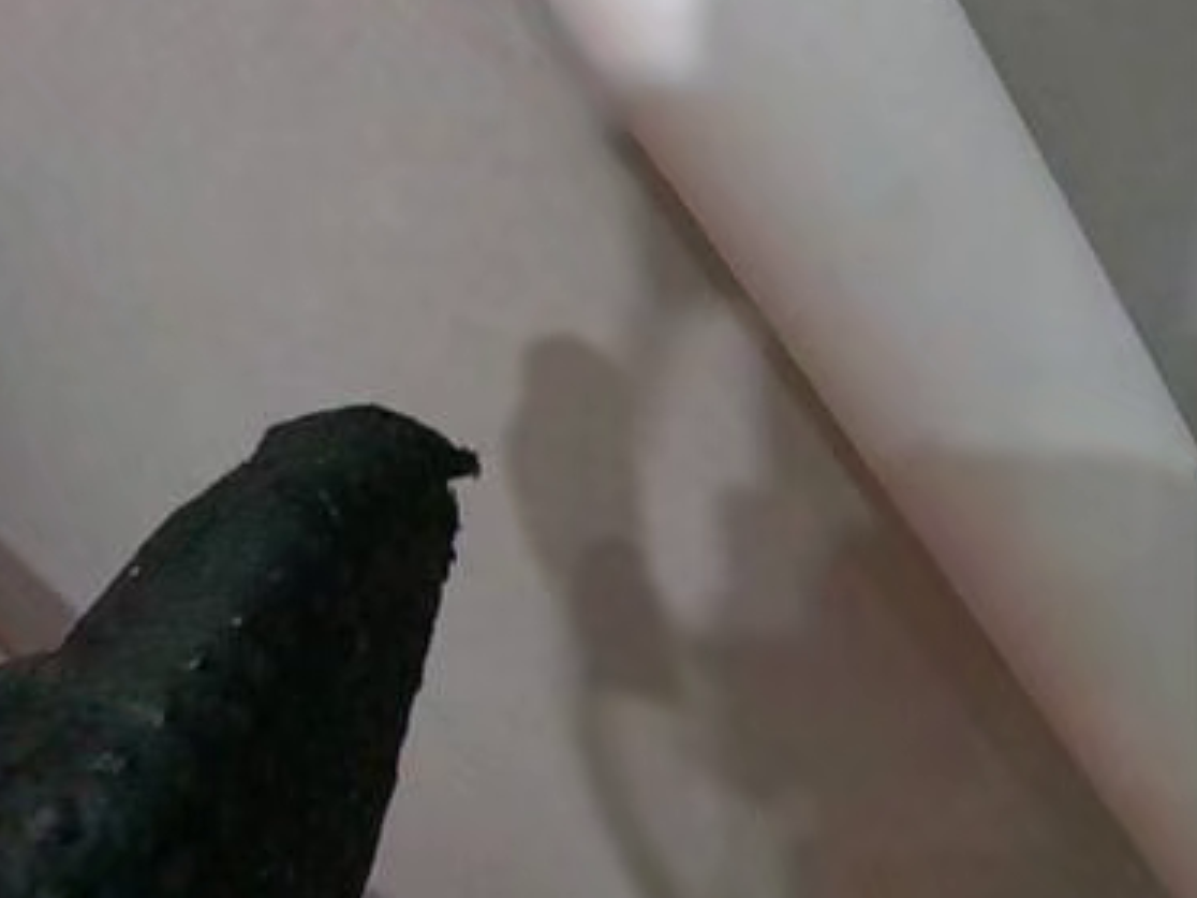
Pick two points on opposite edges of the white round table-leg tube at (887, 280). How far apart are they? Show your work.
True span ~ 3.0 cm
Opposite edges: (787, 349), (1048, 171)
Apparent span = sqrt((1048 - 787)**2 + (349 - 171)**2) = 316 px
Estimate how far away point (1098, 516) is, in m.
0.124
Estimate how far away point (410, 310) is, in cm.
18.0
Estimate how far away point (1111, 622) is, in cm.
12.9
